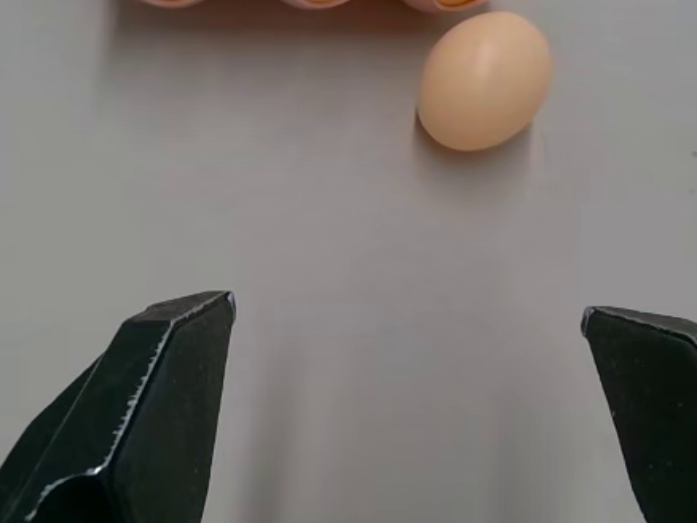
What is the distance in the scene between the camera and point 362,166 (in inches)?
7.80

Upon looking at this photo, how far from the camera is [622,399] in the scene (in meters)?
0.089

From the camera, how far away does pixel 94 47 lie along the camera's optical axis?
19.8 cm

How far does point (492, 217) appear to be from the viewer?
0.198 m

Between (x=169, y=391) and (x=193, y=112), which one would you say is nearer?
(x=169, y=391)

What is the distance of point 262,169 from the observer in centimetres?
19.4

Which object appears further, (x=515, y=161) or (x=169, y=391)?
(x=515, y=161)

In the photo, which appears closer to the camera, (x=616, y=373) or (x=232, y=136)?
(x=616, y=373)

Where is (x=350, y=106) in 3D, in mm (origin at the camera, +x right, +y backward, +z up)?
(1, -205, 50)

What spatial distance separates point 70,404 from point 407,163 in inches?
5.94

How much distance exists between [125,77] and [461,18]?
0.376 ft

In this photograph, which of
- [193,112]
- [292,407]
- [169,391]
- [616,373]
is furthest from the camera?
[193,112]

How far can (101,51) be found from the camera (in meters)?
0.197

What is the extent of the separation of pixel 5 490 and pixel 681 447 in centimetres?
7.3

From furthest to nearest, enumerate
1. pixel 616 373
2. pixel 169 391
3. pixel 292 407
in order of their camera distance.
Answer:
pixel 292 407 > pixel 616 373 > pixel 169 391

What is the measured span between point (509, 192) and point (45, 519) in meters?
0.172

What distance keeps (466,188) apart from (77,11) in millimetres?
134

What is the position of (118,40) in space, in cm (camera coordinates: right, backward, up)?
(-7.2, -20.0, 6.9)

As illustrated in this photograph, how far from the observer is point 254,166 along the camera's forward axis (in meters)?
0.194

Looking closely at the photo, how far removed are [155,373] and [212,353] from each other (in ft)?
0.074

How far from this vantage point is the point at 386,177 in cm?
19.8

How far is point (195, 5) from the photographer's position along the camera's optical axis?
0.208m

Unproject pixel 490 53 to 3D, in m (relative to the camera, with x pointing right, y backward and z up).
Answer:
(0.042, -0.187, 0.062)
